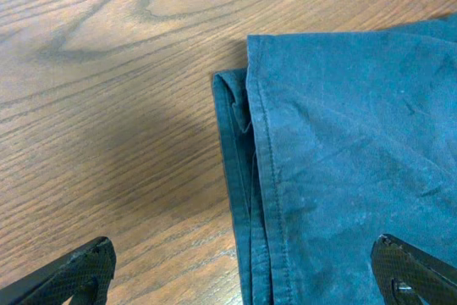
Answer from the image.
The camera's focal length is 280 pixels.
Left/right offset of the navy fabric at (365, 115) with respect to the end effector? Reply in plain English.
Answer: The lateral move that lines the hand up with the navy fabric is 11.1 cm right.
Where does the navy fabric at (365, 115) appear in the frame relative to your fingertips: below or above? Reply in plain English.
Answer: The navy fabric at (365, 115) appears above the fingertips in the frame.
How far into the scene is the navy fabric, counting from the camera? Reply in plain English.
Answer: Judging by eye, the navy fabric is 25.2 cm from the camera.
